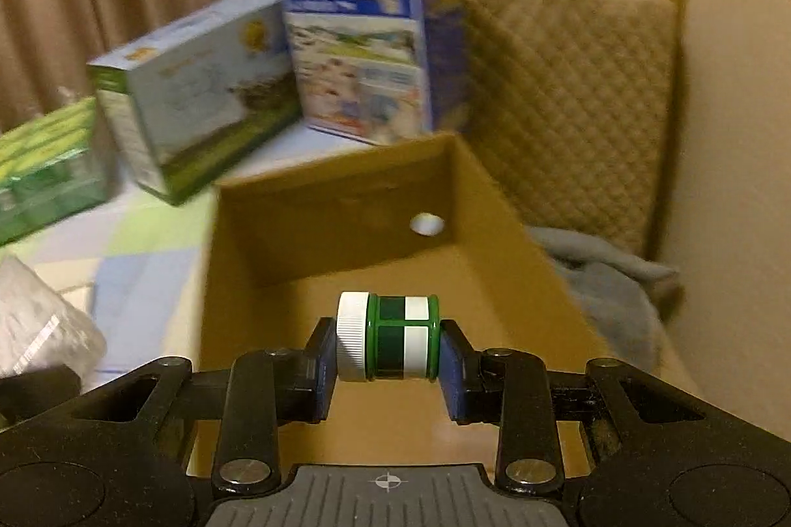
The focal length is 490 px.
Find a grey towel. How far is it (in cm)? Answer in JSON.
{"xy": [614, 285], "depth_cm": 71.2}
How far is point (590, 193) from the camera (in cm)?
77.4
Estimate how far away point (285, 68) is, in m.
0.702
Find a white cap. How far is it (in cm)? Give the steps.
Position in the image: (354, 303)
Opposite edges: (350, 380), (353, 292)
Size in the image = √((353 - 350)² + (380 - 292)²) = 88 px
Physical size ≈ 2.5 cm
Distance = focal length · physical size / size in the image = 490 · 2.5 / 88 = 13.9 cm
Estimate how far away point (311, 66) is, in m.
0.655
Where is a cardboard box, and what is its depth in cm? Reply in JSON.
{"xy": [375, 26], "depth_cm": 55.1}
